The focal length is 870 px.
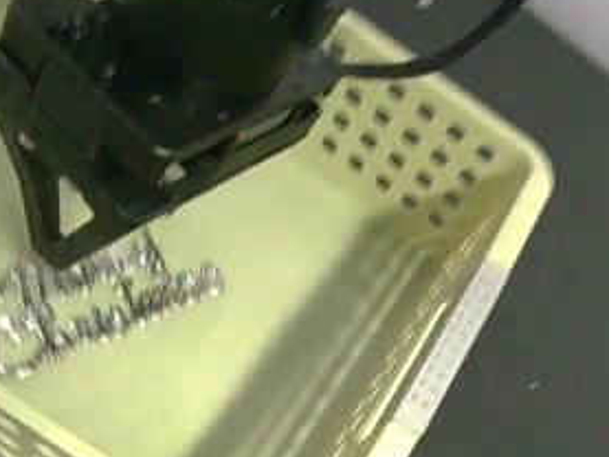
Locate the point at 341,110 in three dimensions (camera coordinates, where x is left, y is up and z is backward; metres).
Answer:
(-0.017, 0.050, -0.383)

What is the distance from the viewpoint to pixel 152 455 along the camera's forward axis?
316 millimetres

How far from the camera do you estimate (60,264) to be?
0.323 metres

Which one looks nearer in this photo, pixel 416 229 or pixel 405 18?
pixel 416 229

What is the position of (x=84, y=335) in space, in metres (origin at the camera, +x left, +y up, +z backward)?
(0.084, -0.041, -0.336)

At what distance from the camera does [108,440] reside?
1.033ft

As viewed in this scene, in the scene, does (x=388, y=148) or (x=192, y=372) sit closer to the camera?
(x=192, y=372)

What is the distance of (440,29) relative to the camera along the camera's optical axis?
0.504 metres

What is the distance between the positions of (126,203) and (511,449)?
201 millimetres

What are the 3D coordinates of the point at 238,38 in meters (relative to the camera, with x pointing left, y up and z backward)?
(0.018, 0.053, -0.254)

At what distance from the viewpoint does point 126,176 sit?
270mm

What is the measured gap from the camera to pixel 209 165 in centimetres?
28.2

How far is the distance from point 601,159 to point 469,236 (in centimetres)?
15.3

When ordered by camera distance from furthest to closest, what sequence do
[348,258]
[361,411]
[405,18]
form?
[405,18] → [348,258] → [361,411]

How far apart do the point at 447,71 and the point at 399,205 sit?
0.122 metres

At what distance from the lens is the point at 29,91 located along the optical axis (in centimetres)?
27.0

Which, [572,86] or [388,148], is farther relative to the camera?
[572,86]

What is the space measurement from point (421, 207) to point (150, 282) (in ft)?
0.407

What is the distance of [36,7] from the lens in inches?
10.20

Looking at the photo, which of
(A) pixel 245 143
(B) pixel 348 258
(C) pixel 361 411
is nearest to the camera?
(A) pixel 245 143

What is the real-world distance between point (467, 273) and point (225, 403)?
107 mm

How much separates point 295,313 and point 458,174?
9.1 centimetres

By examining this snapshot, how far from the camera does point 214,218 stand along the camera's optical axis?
15.08 inches
